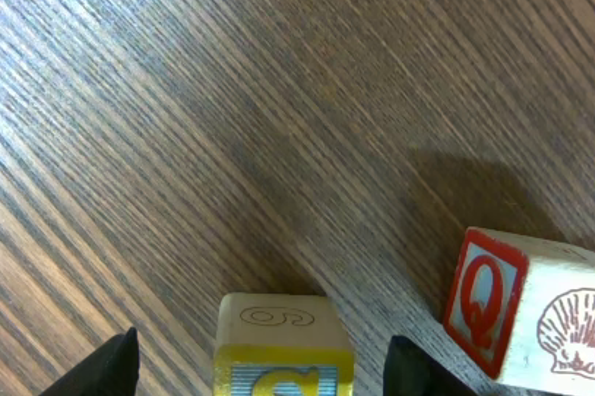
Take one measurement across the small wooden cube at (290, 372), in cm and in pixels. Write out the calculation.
Real size ~ 2.6 cm
Opposite edges: (216, 370), (353, 374)
Size in pixels = sqrt((353 - 216)**2 + (374 - 370)**2) = 137 px
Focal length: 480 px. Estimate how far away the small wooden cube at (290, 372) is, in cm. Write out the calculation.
Distance from the camera = focal length * real size / size in pixels = 480 * 2.6 / 137 = 9.1 cm
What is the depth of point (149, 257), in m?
0.125
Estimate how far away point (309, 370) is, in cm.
8.9
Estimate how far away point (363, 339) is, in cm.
13.0
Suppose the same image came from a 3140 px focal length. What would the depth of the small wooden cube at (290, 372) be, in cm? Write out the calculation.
Distance from the camera = focal length * real size / size in pixels = 3140 * 2.6 / 137 = 59.6 cm
